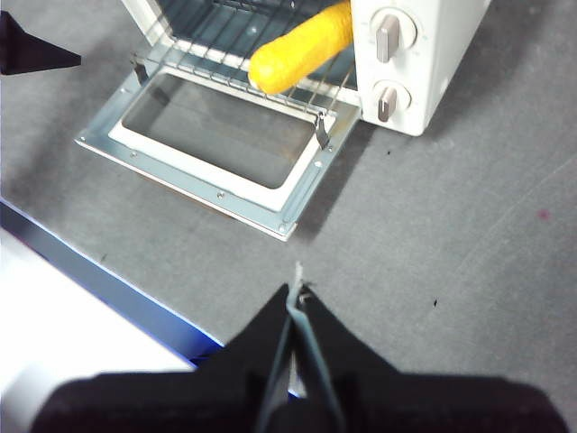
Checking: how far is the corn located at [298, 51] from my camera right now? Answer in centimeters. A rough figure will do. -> 36 cm.
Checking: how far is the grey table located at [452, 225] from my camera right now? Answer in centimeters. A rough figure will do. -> 39 cm.
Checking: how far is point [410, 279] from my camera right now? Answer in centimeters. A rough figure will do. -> 38 cm.
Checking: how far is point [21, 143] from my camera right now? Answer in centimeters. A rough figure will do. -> 56 cm.
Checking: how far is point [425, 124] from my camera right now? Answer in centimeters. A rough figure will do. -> 39 cm.
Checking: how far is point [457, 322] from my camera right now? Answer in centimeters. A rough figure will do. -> 36 cm.
